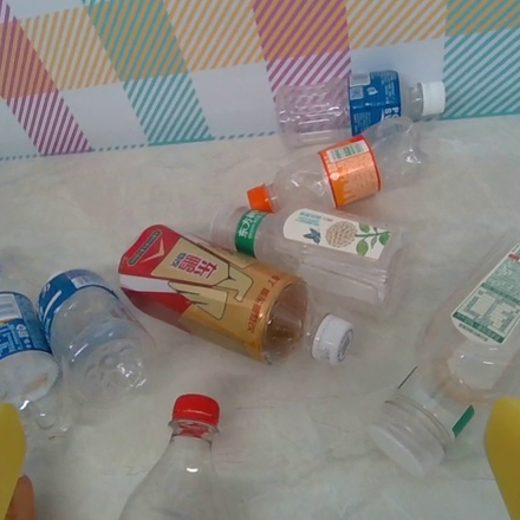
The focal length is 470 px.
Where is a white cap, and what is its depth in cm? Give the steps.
Pixel: (333, 337)
Edge pixels: (325, 362), (339, 318)
Size in pixels = √((339 - 325)² + (362 - 318)²) = 46 px
True size ≈ 3.0 cm
Depth = focal length · true size / size in pixels = 470 · 3.0 / 46 = 30.7 cm
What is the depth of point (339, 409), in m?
0.312
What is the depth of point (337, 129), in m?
0.460
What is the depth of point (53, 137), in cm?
62.7
